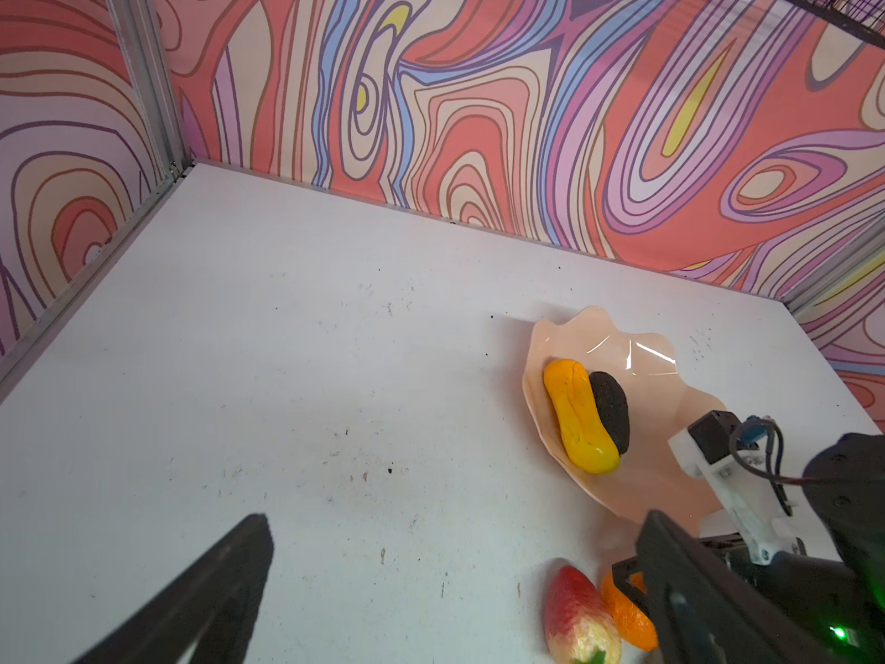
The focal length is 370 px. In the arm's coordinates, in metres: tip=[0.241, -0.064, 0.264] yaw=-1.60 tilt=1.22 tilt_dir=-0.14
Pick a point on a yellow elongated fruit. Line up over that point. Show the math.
Yellow elongated fruit: at (576, 413)
Where the gripper would land: (347, 640)
Error right in the image: about 0.199 m
Error up in the image: about 0.170 m
Image right, in the arm's axes = (cos(yaw), sin(yaw)) = (cos(-1.60), sin(-1.60)) = (-0.029, -1.000)
Image up, in the arm's axes = (-sin(yaw), cos(yaw)) = (1.000, -0.029)
Move = error right * image right + error up * image up = 0.199 * (-0.029, -1.000) + 0.170 * (1.000, -0.029) = (0.164, -0.204) m
Goal = tip + move = (0.241, -0.064) + (0.164, -0.204) = (0.405, -0.268) m
Distance to move = sqrt(0.164^2 + (-0.204)^2) = 0.262 m
Lined up before moving (within 0.02 m)? 0.262 >= 0.02, so no
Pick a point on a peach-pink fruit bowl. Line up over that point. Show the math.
Peach-pink fruit bowl: at (593, 333)
Where the gripper would land: (347, 640)
Error right in the image: about 0.256 m
Error up in the image: about 0.289 m
Image right, in the arm's axes = (cos(yaw), sin(yaw)) = (cos(-1.60), sin(-1.60)) = (-0.029, -1.000)
Image up, in the arm's axes = (-sin(yaw), cos(yaw)) = (1.000, -0.029)
Move = error right * image right + error up * image up = 0.256 * (-0.029, -1.000) + 0.289 * (1.000, -0.029) = (0.282, -0.264) m
Goal = tip + move = (0.241, -0.064) + (0.282, -0.264) = (0.523, -0.328) m
Distance to move = sqrt(0.282^2 + (-0.264)^2) = 0.386 m
Lined up before moving (within 0.02 m)? 0.386 >= 0.02, so no
